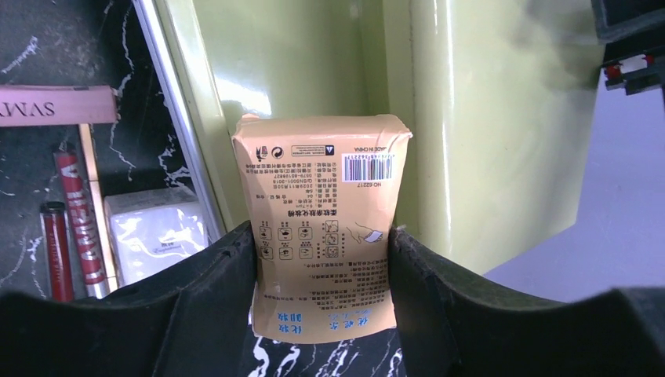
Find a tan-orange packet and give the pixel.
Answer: column 321, row 172
